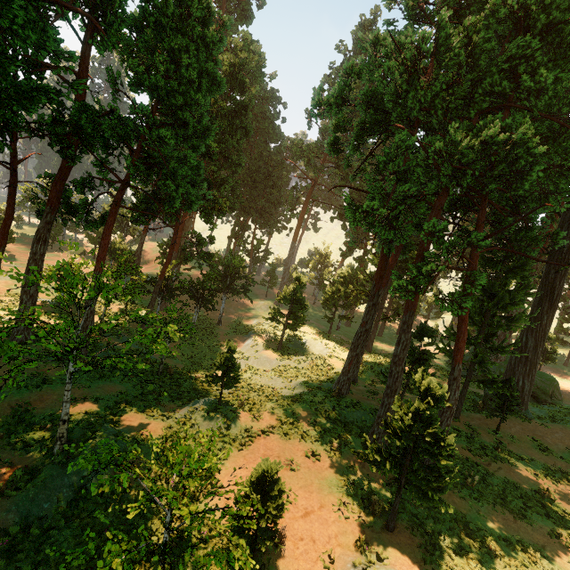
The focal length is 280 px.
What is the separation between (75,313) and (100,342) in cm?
748

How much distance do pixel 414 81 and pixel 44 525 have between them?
22881 millimetres

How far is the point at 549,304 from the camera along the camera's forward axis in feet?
68.9

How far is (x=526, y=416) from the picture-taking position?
21.7m

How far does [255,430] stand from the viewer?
14773mm

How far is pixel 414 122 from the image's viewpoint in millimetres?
16062

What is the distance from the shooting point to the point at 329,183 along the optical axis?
62.0 meters

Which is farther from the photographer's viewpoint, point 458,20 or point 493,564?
point 458,20

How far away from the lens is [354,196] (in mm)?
43812

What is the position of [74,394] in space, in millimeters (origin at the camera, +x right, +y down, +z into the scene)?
(-10988, 5738, 14867)

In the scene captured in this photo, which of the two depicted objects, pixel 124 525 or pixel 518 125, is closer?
pixel 124 525

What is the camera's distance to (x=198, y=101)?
15.4 m

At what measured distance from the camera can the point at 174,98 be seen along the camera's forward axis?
1557cm

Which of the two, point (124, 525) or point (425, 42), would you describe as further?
point (425, 42)

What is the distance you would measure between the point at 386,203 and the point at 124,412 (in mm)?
16957

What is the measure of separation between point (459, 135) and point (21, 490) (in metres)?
19.6

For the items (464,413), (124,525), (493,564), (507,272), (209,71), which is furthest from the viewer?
(464,413)

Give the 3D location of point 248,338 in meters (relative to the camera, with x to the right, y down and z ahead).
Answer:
(-4.30, 6.26, 33.12)

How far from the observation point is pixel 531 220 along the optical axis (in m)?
14.6

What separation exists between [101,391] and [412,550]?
53.5 ft

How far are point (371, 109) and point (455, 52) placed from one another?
5.38 metres

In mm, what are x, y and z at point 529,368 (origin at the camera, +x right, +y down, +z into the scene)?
(18550, 6319, 21625)

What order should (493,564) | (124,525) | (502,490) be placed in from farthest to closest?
(502,490), (493,564), (124,525)
